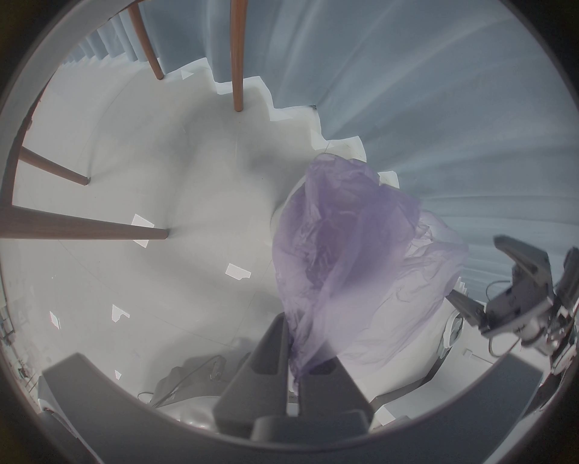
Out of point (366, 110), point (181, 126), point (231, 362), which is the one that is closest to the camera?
point (366, 110)

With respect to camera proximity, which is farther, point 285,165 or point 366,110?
point 285,165

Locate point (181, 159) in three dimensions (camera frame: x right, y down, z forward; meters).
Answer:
(-0.299, -0.201, 0.352)

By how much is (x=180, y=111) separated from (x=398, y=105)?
0.60 meters

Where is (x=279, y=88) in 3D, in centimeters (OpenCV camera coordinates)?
(-2.7, -35.8, 30.2)

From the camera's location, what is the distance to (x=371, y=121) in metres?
0.35

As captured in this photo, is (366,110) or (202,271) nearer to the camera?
(366,110)

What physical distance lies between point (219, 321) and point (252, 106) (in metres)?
0.67

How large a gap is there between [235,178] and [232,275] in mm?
270

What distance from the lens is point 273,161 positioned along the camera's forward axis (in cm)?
43.3

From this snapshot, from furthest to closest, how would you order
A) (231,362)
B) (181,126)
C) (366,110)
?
(231,362) > (181,126) > (366,110)

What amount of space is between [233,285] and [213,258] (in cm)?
9.6

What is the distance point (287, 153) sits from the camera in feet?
1.46

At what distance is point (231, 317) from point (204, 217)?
0.989 ft

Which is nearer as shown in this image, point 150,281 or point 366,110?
point 366,110

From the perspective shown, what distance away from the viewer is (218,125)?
0.38 m

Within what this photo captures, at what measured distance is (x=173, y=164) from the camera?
34.5cm

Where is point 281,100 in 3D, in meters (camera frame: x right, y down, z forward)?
(-0.025, -0.366, 0.352)

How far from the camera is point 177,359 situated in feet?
1.20

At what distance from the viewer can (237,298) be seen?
422 millimetres

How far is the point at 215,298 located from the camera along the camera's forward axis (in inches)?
15.83

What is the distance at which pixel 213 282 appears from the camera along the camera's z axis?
39.9 cm

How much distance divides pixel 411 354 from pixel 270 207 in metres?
1.35
